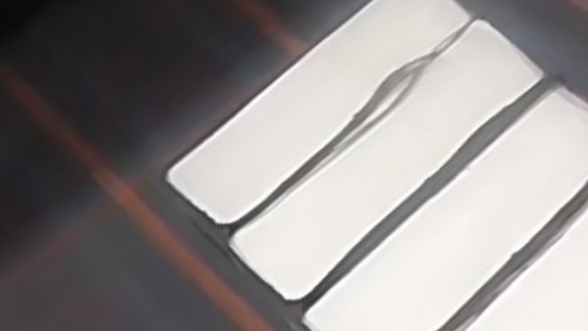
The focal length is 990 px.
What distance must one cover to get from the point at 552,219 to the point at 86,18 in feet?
0.98

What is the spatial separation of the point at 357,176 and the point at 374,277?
62 millimetres

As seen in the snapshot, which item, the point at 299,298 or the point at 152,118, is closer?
the point at 299,298

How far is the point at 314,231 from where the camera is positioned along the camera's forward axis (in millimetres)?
529

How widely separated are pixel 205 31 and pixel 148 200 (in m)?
0.13

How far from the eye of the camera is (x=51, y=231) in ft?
1.70

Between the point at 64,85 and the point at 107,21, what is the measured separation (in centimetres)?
5.6

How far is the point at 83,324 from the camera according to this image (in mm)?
493

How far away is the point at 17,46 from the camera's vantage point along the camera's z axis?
1.929 feet

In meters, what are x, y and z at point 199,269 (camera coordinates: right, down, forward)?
(-0.048, 0.053, 0.510)

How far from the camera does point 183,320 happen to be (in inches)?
19.51

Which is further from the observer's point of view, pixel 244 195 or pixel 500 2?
pixel 500 2

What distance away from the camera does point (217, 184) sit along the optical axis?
0.54 metres

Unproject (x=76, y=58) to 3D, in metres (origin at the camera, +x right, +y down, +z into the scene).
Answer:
(-0.129, -0.064, 0.588)

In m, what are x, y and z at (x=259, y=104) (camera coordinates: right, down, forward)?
(-0.020, -0.035, 0.573)

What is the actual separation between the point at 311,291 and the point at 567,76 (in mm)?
197

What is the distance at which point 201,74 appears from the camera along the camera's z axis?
59.1 centimetres

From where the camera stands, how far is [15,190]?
0.54 metres

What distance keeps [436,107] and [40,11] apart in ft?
0.81

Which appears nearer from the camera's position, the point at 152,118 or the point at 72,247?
the point at 72,247

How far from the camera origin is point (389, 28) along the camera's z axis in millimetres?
594
